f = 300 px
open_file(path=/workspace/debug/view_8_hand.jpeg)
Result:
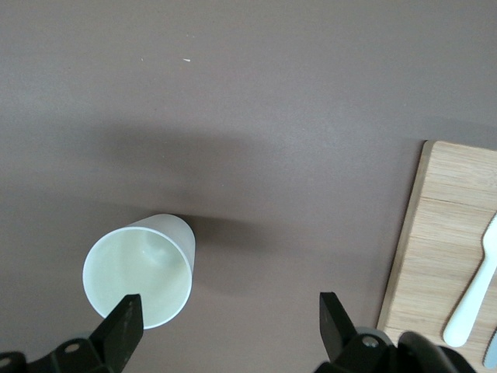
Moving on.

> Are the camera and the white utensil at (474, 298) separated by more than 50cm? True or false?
False.
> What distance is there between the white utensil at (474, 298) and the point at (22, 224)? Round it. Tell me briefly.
It comes to 43cm.
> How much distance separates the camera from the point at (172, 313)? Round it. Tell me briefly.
Roughly 22cm.
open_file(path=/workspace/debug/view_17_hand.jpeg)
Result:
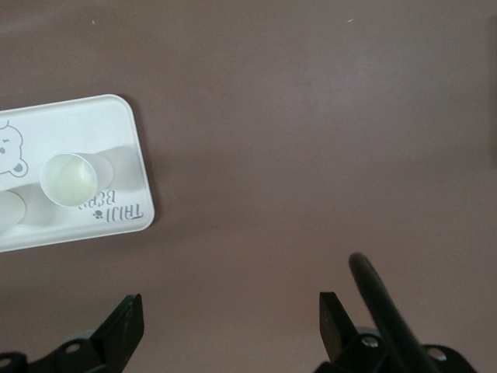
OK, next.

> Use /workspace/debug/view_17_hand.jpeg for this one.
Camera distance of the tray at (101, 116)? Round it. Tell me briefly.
I'd say 47cm.
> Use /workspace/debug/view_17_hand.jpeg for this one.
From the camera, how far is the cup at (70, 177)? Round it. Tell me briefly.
The camera is 46cm from the cup at (70, 177).
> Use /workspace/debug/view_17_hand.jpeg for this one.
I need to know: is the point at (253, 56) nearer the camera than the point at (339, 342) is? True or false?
False.
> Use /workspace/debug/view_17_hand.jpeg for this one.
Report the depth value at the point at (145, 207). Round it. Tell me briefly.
It's 50cm away.
